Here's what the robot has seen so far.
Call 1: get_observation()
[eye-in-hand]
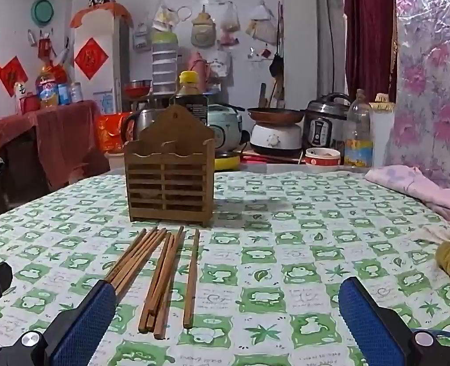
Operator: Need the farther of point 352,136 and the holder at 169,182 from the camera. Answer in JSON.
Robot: {"value": "point 352,136"}
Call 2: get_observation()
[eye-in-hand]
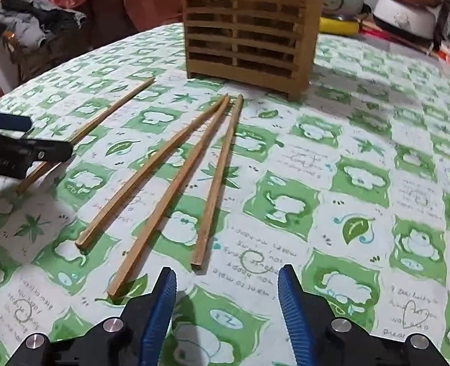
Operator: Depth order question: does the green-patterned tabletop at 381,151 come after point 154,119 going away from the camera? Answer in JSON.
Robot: {"value": false}
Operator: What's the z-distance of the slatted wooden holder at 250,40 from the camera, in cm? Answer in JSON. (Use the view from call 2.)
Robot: {"value_cm": 25.5}
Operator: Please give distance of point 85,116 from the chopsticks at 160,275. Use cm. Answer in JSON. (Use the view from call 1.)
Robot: {"value_cm": 223.2}
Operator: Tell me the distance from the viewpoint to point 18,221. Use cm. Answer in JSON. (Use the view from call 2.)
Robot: {"value_cm": 15.6}
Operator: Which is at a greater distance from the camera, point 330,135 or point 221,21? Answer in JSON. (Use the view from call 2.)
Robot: {"value": "point 221,21"}
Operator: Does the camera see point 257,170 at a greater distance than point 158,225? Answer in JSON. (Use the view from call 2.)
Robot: {"value": true}
